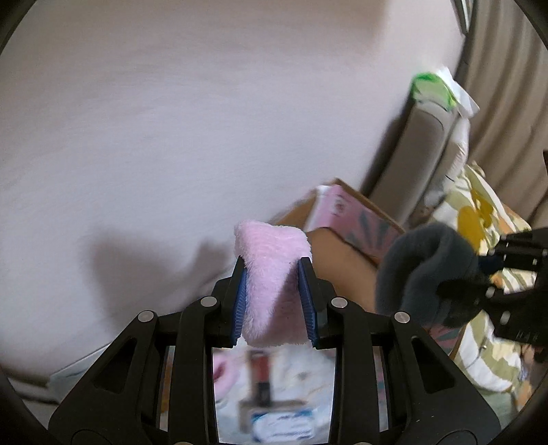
The point at (291,237) to the point at (313,237), how far? Use inches. Reply in plain English. The real-world distance between the point at (291,237) and the point at (313,237) is approximately 8.4 in.
Please compute the straight-line distance between the point at (265,335) and the point at (223,301). Use inches. Reply in plain English. The distance separating the point at (265,335) and the point at (223,301) is roughly 1.5 in.
What distance separates the point at (391,333) from the camera? Use inches. Reply in plain English. The camera sees the point at (391,333) at a depth of 2.4 in.
